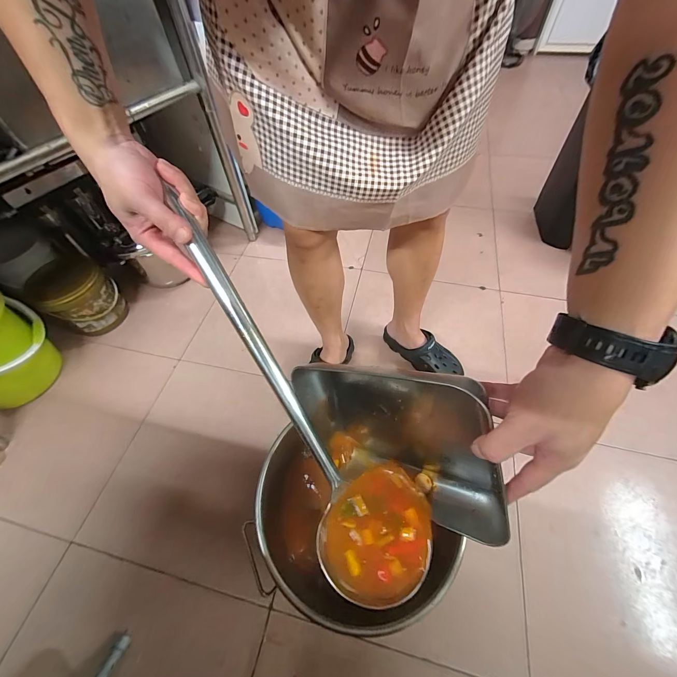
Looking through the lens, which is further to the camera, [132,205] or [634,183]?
[132,205]

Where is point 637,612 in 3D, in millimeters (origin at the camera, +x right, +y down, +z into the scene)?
(590, 541, 593)

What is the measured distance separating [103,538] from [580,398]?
997 millimetres

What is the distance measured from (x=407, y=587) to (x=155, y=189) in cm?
46.3

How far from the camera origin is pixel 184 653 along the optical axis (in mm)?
586

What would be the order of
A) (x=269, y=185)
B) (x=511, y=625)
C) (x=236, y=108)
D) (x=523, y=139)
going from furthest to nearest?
(x=523, y=139), (x=511, y=625), (x=269, y=185), (x=236, y=108)

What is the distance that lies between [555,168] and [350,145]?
1.14 meters

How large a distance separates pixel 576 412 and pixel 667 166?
15.6 centimetres

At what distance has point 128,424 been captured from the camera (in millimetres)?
859

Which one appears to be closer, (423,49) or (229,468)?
(423,49)

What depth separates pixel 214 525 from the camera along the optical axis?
738mm

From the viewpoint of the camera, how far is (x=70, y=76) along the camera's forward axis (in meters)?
0.26

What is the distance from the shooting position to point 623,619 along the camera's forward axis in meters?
0.59

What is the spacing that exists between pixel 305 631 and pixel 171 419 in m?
0.62

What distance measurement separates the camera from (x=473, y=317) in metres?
1.01

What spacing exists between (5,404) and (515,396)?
125.5 cm

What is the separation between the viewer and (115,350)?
39.79 inches

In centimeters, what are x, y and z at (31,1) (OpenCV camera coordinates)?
(-24.6, -27.0, 24.1)

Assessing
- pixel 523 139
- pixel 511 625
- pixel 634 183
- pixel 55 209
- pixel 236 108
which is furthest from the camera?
pixel 523 139

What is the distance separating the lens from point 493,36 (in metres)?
0.36

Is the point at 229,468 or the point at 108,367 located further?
the point at 108,367

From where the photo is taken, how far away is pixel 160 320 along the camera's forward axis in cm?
103.8

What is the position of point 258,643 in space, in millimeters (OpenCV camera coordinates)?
(-158, 600, 592)
